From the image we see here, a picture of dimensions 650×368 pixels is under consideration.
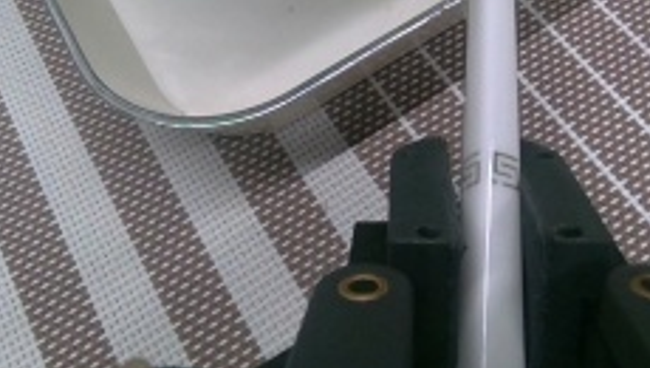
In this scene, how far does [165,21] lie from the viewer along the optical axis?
0.142 meters

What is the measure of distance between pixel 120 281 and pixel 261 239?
0.028 meters

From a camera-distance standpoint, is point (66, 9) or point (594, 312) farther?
point (66, 9)

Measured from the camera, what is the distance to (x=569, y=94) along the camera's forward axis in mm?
120

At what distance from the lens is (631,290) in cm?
6.5

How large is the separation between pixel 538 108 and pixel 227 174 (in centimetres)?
6.5

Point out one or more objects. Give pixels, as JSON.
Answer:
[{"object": "white chopstick", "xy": [490, 72]}]

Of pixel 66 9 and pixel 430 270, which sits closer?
pixel 430 270

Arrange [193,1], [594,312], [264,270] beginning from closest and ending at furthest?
[594,312] < [264,270] < [193,1]

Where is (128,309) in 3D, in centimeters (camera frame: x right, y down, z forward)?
(-3.6, 2.3, 12.1)

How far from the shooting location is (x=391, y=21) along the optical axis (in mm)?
131

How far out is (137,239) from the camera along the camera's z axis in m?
0.126

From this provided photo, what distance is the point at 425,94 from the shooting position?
0.413 feet

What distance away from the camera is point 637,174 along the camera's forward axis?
0.112 metres

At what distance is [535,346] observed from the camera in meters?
0.077

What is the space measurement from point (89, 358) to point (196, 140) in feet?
0.149

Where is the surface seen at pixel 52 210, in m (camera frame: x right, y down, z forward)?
(-0.054, 0.005, 0.132)

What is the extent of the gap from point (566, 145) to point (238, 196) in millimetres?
66
